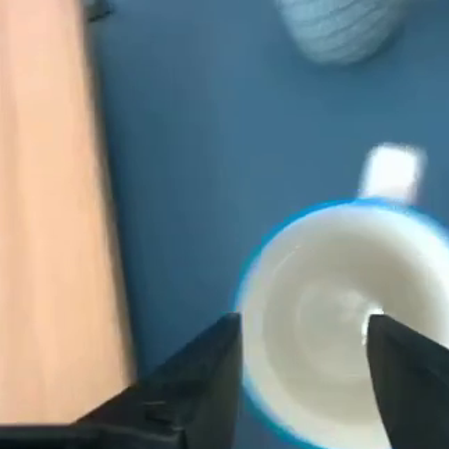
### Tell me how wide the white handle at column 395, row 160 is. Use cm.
About 3.2 cm

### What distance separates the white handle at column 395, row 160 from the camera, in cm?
About 25.4 cm

